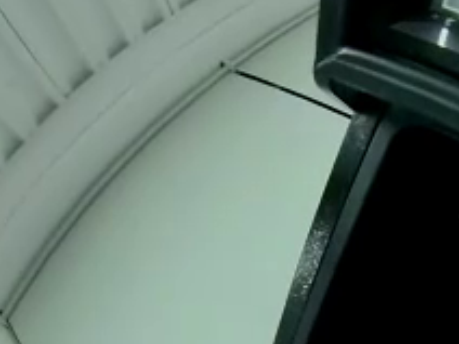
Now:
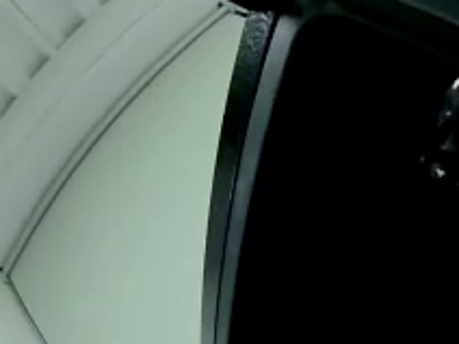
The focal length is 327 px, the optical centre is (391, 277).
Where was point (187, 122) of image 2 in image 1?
[191, 176]
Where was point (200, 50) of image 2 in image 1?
[199, 111]
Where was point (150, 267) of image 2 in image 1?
[154, 315]
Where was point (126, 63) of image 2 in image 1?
[131, 117]
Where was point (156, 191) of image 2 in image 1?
[161, 241]
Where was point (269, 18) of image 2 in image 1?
[372, 121]
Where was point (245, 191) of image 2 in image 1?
[339, 242]
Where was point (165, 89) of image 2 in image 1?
[169, 144]
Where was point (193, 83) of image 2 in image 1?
[196, 139]
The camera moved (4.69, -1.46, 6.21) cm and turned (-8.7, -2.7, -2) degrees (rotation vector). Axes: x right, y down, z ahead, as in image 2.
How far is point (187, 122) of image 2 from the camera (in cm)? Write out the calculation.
Same point in image 1: (191, 176)
Lens distortion: too large to triangulate
Estimated depth ≈ 107.7 cm
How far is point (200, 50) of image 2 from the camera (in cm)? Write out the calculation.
Same point in image 1: (199, 111)
Lens distortion: too large to triangulate
Estimated depth ≈ 116.0 cm
